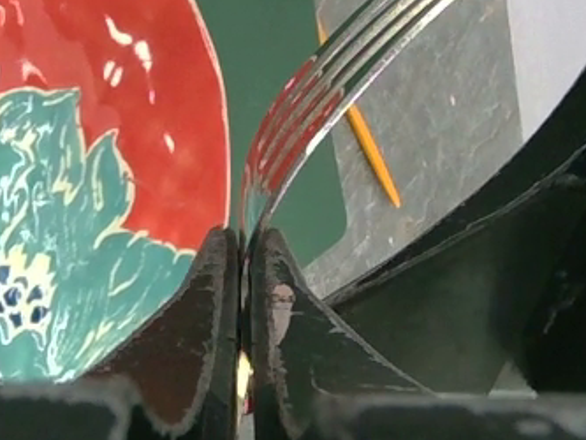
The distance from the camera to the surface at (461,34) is 61.2 centimetres.
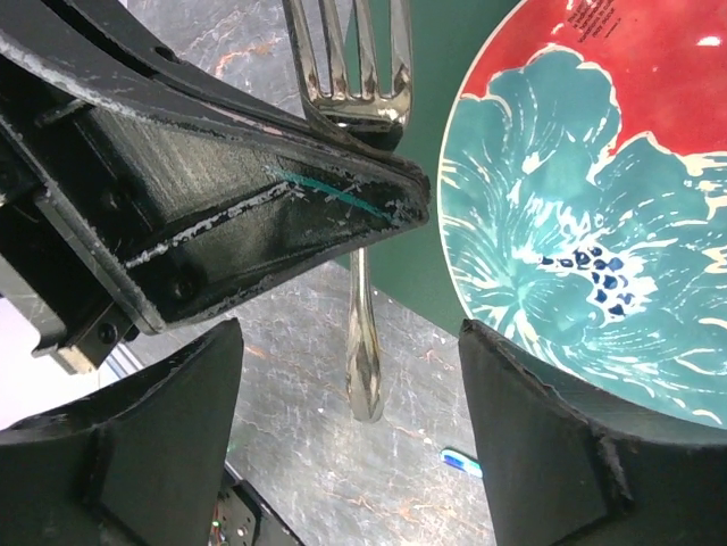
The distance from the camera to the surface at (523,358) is 10.8 centimetres.
